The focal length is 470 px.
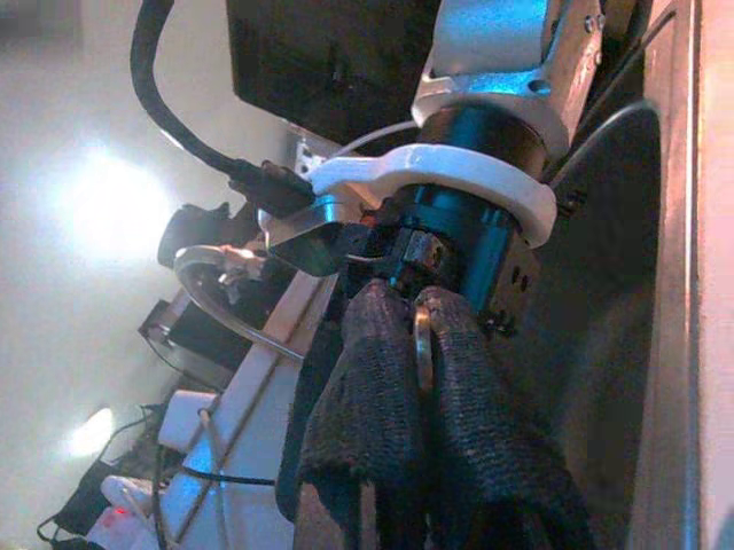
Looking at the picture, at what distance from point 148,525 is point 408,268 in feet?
1.77

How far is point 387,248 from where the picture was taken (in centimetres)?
13.7

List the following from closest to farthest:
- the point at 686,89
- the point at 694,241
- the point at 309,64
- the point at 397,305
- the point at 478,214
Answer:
the point at 397,305
the point at 478,214
the point at 694,241
the point at 686,89
the point at 309,64

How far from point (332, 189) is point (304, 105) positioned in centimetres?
54.0

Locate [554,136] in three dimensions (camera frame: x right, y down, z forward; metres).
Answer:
(0.060, -0.046, 0.150)

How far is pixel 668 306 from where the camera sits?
20.4 cm

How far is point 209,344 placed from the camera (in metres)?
0.68

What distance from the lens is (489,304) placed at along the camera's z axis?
12.7 cm

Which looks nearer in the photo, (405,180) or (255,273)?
(405,180)

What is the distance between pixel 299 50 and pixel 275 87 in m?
0.08

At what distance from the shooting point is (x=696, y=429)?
0.17m

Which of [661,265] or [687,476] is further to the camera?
[661,265]

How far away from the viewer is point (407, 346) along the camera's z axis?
0.07 m

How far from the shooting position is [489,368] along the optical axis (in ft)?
0.22

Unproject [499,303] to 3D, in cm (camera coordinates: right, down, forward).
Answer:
(3.6, 0.7, 13.0)

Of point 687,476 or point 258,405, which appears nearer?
point 687,476

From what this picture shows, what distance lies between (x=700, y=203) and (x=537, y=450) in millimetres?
218

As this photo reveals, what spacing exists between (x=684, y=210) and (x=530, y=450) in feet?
0.74

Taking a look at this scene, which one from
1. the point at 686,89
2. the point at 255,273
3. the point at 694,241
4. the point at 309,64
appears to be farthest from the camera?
the point at 309,64

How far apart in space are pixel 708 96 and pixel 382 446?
0.30m

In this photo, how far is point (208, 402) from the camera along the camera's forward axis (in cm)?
56.8

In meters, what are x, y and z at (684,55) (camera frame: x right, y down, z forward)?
(0.213, -0.152, 0.313)

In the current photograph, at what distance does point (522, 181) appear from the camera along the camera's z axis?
0.14 m
